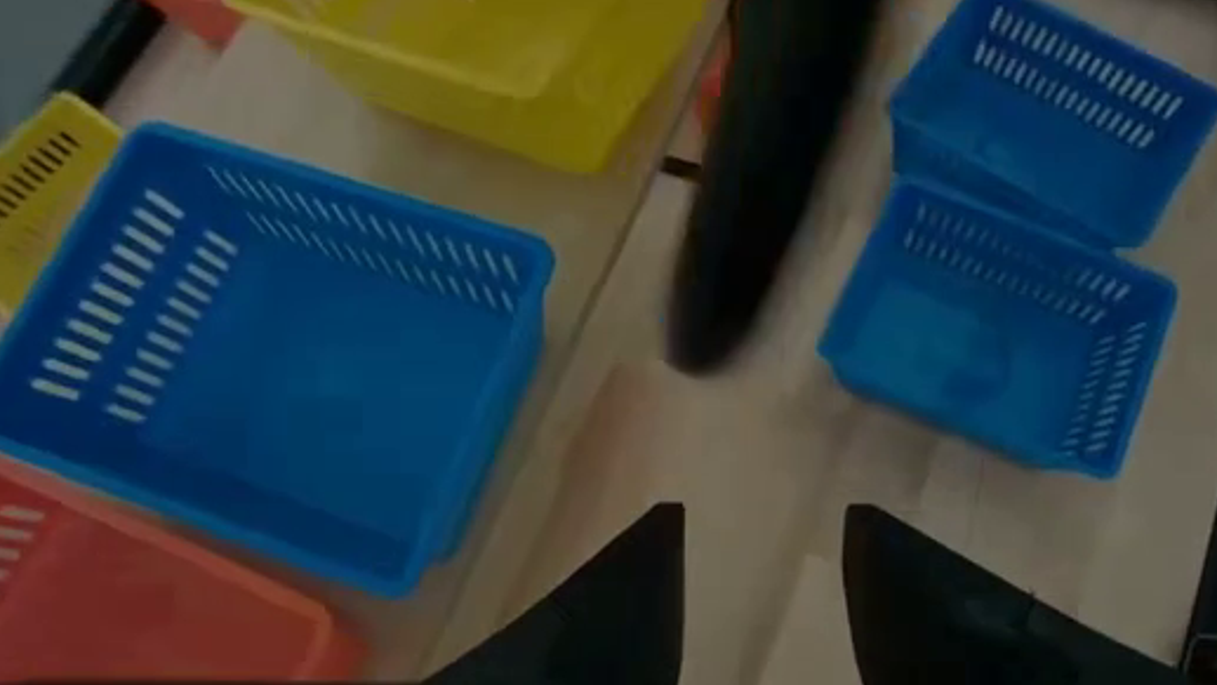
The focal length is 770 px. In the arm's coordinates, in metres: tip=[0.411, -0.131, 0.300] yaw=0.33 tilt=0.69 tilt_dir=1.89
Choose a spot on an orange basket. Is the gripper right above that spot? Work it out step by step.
Orange basket: at (92, 599)
Going straight down, the gripper lands at: (723, 645)
Offset right in the picture ≈ -0.231 m
Offset up in the picture ≈ 0.009 m
Picture right, in the arm's axes = (cos(yaw), sin(yaw)) = (cos(0.33), sin(0.33)) = (0.946, 0.324)
Picture up, in the arm's axes = (-sin(yaw), cos(yaw)) = (-0.324, 0.946)
Move = offset right * picture right + offset up * picture up = -0.231 * (0.946, 0.324) + 0.009 * (-0.324, 0.946) = (-0.221, -0.066) m
Target = tip + move = (0.411, -0.131) + (-0.221, -0.066) = (0.190, -0.197) m
Length of the move = sqrt((-0.221)^2 + (-0.066)^2) = 0.231 m
Lined up (within 0.02 m)? 0.231 >= 0.02, so no
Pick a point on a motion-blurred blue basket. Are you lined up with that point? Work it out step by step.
Motion-blurred blue basket: at (996, 328)
Going straight down, the gripper lands at: (723, 645)
Offset right in the picture ≈ 0.156 m
Offset up in the picture ≈ 0.172 m
Picture right, in the arm's axes = (cos(yaw), sin(yaw)) = (cos(0.33), sin(0.33)) = (0.946, 0.324)
Picture up, in the arm's axes = (-sin(yaw), cos(yaw)) = (-0.324, 0.946)
Move = offset right * picture right + offset up * picture up = 0.156 * (0.946, 0.324) + 0.172 * (-0.324, 0.946) = (0.092, 0.213) m
Target = tip + move = (0.411, -0.131) + (0.092, 0.213) = (0.503, 0.082) m
Length of the move = sqrt(0.092^2 + 0.213^2) = 0.232 m
Lined up (within 0.02 m)? 0.232 >= 0.02, so no
